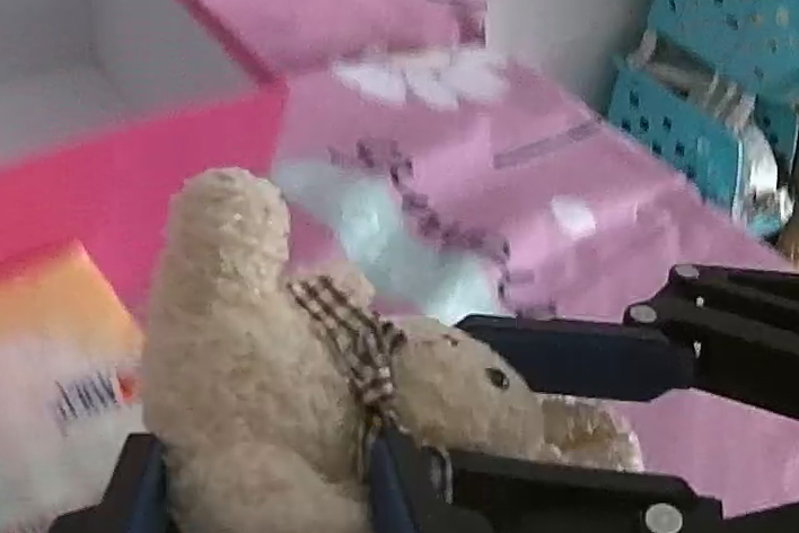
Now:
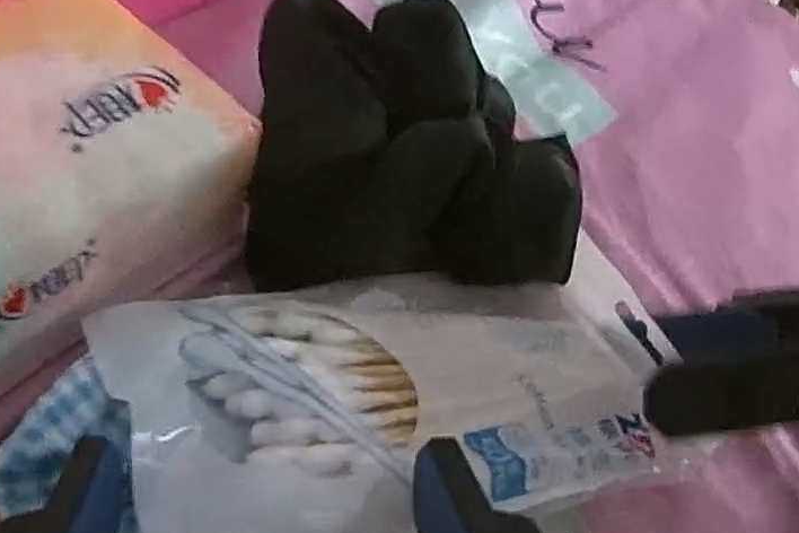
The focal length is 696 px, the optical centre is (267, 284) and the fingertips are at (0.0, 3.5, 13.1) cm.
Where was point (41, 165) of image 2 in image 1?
[34, 440]
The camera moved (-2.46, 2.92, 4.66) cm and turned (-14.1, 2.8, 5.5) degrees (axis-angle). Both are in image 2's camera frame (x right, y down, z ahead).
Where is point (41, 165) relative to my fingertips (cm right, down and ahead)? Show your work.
Match in image 1: (34, 440)
Lens distortion: too large to triangulate
Depth by eye ≈ 13.8 cm
Right of the camera ≈ -4.7 cm
Down from the camera ≈ -2.5 cm
From the fingertips = (right, down, depth) − fingertips = (-4.7, -2.5, 13.8) − (0.0, 3.5, 13.1) = (-4.7, -6.0, 0.7) cm
Would the fingertips close on that exact spot? no
